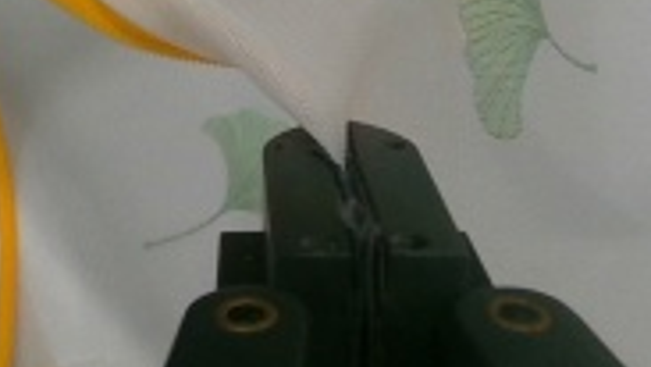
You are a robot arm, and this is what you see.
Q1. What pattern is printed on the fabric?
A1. The fabric is printed with green fan-shaped leaves that have thin stems, like ginkgo leaves.

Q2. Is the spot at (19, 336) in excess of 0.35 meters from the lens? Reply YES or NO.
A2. NO.

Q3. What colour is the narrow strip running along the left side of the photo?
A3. The strip is yellow-orange.

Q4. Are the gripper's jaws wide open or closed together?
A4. Closed together, pinching cloth

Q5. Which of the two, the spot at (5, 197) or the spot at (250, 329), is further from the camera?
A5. The spot at (5, 197).

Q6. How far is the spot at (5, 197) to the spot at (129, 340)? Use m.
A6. 0.065 meters.

